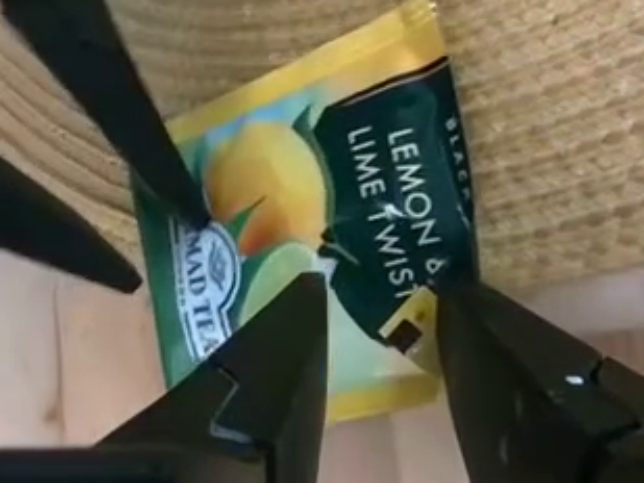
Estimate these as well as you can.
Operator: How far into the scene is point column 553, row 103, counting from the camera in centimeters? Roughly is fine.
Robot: 10
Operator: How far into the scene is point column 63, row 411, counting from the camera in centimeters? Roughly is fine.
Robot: 16
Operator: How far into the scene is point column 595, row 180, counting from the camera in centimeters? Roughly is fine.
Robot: 10
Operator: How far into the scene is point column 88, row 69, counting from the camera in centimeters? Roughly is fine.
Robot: 11
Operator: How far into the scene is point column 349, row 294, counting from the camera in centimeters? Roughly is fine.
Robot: 12
